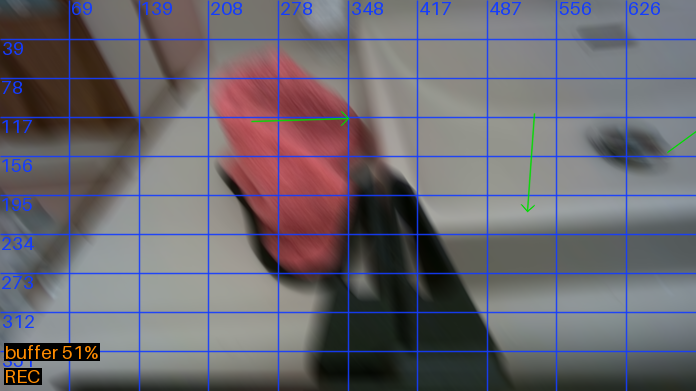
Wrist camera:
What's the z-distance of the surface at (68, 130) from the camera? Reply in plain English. Roughly 0.614 meters from the viewpoint.
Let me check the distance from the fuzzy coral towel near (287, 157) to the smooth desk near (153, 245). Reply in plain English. roughly 0.131 meters
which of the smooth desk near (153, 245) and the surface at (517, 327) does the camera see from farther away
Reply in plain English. I'd go with the smooth desk near (153, 245).
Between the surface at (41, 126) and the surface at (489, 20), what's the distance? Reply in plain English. Roughly 0.711 meters in a straight line.
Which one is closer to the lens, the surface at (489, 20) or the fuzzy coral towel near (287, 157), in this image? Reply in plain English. The fuzzy coral towel near (287, 157) is closer.
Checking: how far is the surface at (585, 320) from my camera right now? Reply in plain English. 0.183 meters or so.
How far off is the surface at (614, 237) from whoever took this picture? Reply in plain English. The surface at (614, 237) sits about 0.174 meters away.
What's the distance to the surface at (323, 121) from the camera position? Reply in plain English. That's 0.264 meters.
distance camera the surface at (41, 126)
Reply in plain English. I'd say 0.589 meters.
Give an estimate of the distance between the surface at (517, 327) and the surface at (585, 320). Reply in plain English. approx 0.036 meters
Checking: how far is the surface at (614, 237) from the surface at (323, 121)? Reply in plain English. The distance is about 0.192 meters.
